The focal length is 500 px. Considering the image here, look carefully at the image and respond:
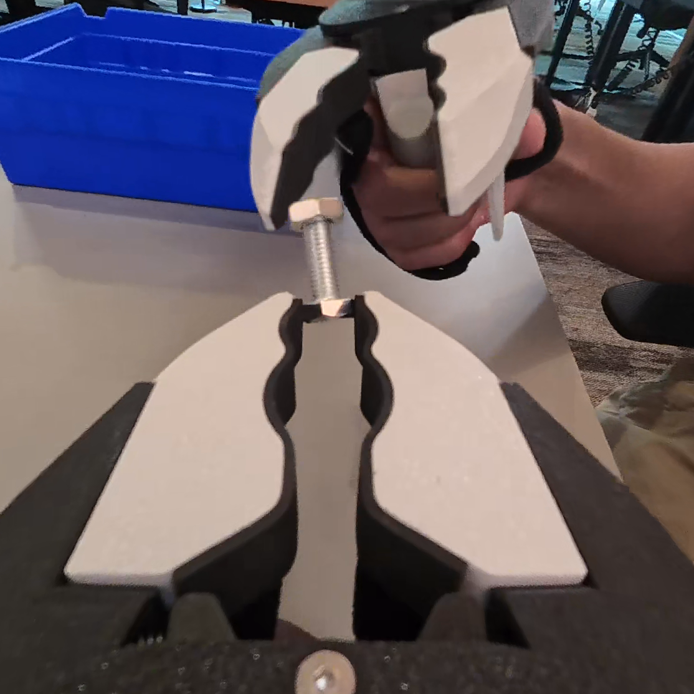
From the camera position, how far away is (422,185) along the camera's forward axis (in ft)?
0.70

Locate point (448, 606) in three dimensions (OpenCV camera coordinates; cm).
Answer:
(1.2, 3.0, 6.0)

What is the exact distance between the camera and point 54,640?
0.06 meters

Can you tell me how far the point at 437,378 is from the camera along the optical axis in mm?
97

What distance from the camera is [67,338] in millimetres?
289

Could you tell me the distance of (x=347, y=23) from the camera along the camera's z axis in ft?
0.61

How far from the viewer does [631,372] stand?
4.666 feet

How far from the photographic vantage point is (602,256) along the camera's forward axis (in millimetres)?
393

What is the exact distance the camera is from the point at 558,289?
1702 mm

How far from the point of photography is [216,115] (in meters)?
0.36
